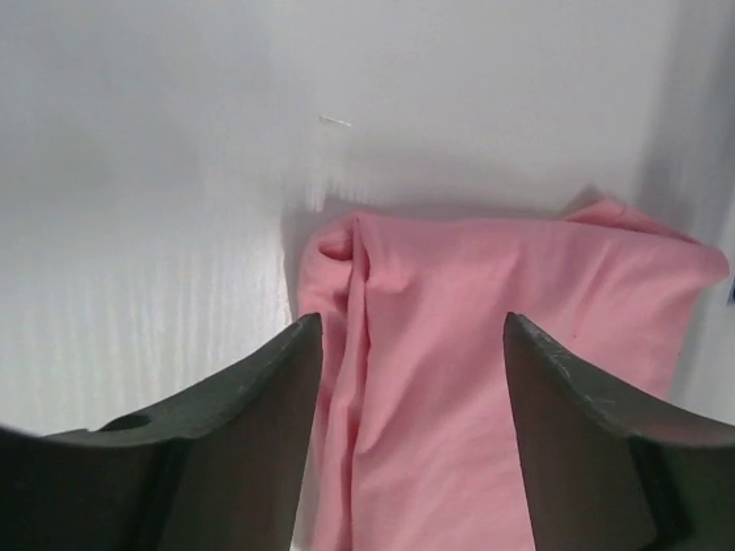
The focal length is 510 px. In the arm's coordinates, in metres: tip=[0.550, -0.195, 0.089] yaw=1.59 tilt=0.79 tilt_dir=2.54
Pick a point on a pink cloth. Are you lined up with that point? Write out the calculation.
Pink cloth: pixel (520, 299)
Where the gripper would land, going straight down: (339, 274)
Offset right in the image ≈ 0.084 m
Offset up in the image ≈ -0.023 m
Image right, in the arm's axes = (cos(yaw), sin(yaw)) = (cos(1.59), sin(1.59)) = (-0.019, 1.000)
Image up, in the arm's axes = (-sin(yaw), cos(yaw)) = (-1.000, -0.019)
Move = offset right * image right + offset up * image up = 0.084 * (-0.019, 1.000) + (-0.023) * (-1.000, -0.019) = (0.021, 0.084) m
Target = tip + move = (0.550, -0.195) + (0.021, 0.084) = (0.571, -0.111) m
Distance to move = sqrt(0.021^2 + 0.084^2) = 0.087 m
Lined up (within 0.02 m)? 0.087 >= 0.02, so no
